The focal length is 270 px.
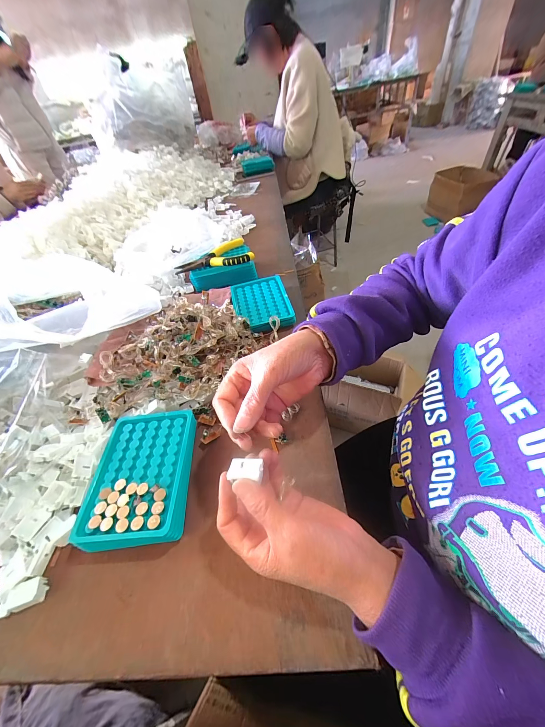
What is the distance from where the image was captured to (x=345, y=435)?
1.07 metres

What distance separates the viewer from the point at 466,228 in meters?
0.25

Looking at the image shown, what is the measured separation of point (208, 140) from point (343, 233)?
1270mm

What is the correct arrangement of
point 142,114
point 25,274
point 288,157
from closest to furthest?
point 25,274 → point 142,114 → point 288,157

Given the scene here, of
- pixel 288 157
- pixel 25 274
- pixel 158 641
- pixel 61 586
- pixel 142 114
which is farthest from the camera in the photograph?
pixel 288 157

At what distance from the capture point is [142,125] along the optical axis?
1.02 metres

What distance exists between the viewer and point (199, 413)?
34.9 cm

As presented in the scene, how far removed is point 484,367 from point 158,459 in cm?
31.4

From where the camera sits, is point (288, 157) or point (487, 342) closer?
point (487, 342)

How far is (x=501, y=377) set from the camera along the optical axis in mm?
195

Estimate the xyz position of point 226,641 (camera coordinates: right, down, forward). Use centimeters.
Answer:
(-3.5, 21.3, 21.0)

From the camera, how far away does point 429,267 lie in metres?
0.30

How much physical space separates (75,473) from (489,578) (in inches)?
14.75

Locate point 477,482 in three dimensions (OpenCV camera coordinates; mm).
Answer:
(151, 88, 202)

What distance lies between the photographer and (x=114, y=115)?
39.83 inches

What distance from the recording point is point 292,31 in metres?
1.35

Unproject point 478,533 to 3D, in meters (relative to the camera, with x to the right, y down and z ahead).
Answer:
(0.138, 0.113, 0.183)

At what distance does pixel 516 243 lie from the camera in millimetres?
190

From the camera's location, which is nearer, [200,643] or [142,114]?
[200,643]

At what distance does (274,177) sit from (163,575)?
51.36 inches

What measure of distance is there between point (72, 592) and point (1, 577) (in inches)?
2.70

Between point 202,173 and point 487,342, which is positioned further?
point 202,173

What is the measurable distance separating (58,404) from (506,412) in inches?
19.52
